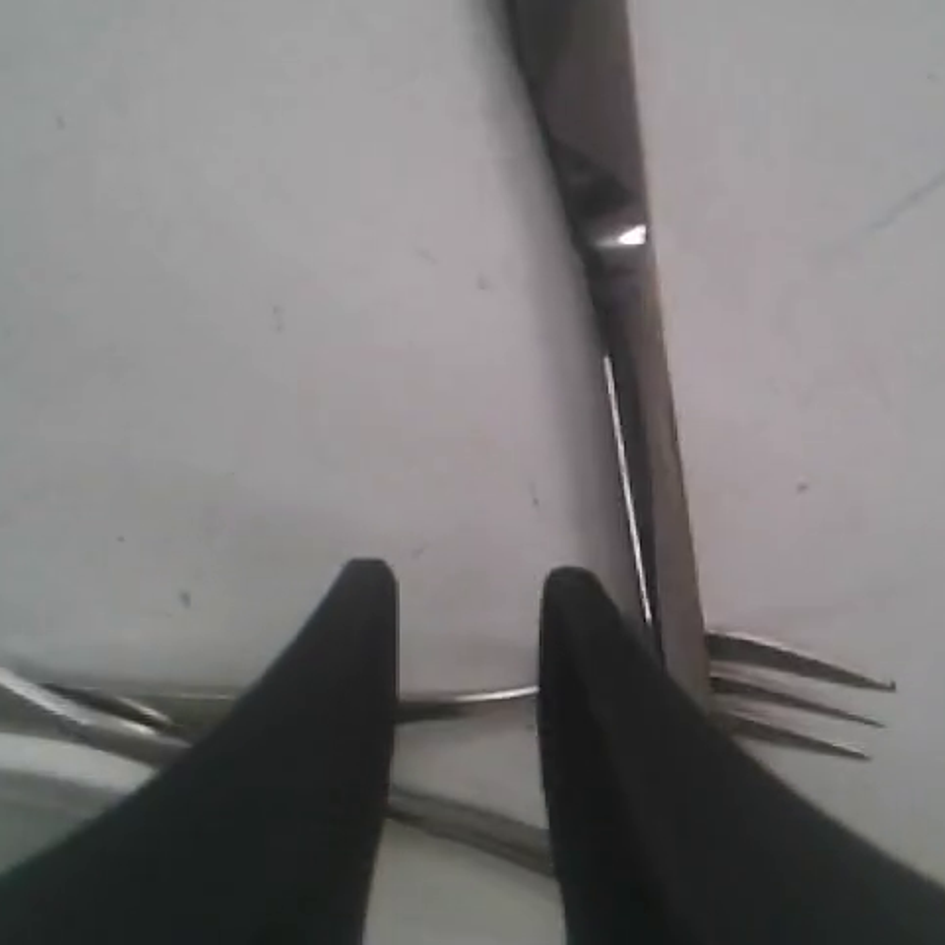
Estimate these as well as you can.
Is the fork located at column 768, row 654 within 1 inch of the gripper's line of approach?

No

how far do I still have to push forward to be even with the steel knife located at column 617, row 258
(Unit: inches)

1.6

From the wrist camera, does the steel knife located at column 617, row 258 show up left or right of the gripper?

right

Looking down the gripper's axis, how far ahead of the tips is the fork located at column 768, row 654, in inches?

2.0

